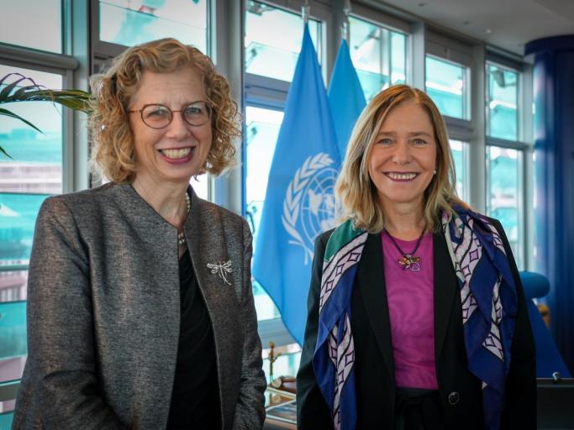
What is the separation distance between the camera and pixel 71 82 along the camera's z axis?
10.00 ft

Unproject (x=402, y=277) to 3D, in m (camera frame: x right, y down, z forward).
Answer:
(0.32, 0.17, 1.71)

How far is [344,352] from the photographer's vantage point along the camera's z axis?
1.66 m

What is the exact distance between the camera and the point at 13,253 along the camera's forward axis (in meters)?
2.88

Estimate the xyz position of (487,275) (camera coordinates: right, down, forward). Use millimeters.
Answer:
(546, 163, 1685)

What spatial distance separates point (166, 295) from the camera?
1336mm

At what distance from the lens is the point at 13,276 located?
290cm

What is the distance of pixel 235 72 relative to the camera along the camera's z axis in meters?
3.74

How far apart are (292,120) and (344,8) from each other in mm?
1101

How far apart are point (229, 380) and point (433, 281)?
62 centimetres

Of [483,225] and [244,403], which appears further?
[483,225]

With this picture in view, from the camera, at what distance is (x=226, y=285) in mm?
1456

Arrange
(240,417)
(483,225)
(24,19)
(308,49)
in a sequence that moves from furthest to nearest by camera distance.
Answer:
(308,49), (24,19), (483,225), (240,417)

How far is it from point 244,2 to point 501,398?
290cm

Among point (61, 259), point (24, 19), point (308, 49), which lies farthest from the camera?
point (308, 49)

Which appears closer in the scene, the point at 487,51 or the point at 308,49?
the point at 308,49

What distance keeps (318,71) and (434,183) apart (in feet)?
6.40

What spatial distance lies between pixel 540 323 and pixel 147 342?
7.94 feet

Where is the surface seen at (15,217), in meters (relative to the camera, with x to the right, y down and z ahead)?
(-1.25, 0.01, 2.89)

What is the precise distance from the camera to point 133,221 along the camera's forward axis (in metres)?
1.37

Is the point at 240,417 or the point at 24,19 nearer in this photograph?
the point at 240,417

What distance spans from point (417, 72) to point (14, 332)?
3771mm

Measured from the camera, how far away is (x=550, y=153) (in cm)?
596
